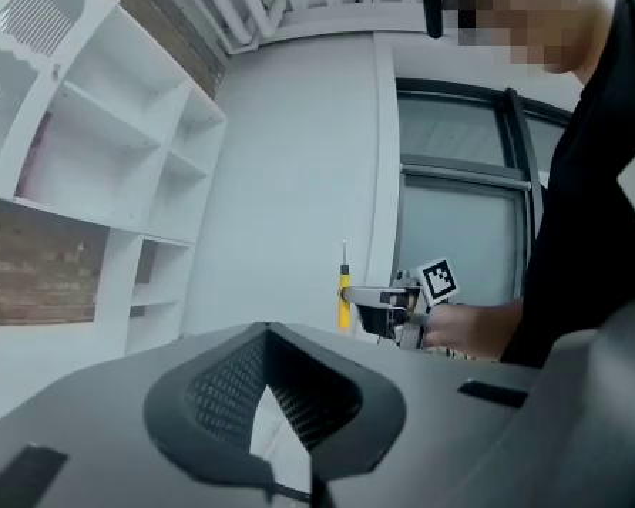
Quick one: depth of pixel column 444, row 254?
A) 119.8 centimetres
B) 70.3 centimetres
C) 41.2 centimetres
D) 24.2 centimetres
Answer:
A) 119.8 centimetres
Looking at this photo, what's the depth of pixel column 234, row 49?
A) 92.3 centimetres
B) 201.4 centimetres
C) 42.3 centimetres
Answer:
A) 92.3 centimetres
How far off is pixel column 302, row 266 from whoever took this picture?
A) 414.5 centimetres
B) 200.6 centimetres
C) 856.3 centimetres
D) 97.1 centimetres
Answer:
D) 97.1 centimetres
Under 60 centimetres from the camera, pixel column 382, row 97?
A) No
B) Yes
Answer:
A) No
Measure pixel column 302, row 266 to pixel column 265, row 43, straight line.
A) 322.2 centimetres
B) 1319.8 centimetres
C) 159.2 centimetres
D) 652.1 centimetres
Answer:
C) 159.2 centimetres
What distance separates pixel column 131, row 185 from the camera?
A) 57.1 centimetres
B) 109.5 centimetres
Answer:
A) 57.1 centimetres
